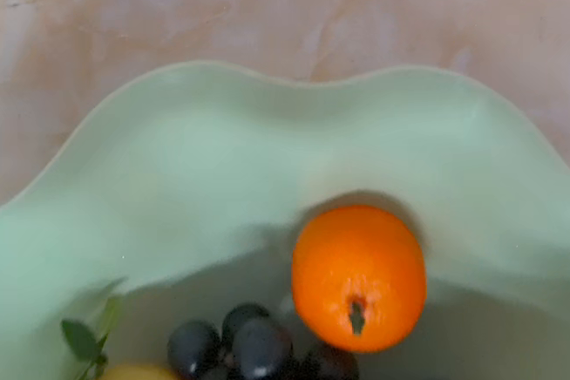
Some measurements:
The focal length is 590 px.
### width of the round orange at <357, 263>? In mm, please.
It measures about 40 millimeters.

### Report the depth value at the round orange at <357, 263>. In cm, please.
About 17.4 centimeters from the camera.

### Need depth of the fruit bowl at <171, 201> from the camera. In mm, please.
173 millimeters, roughly.

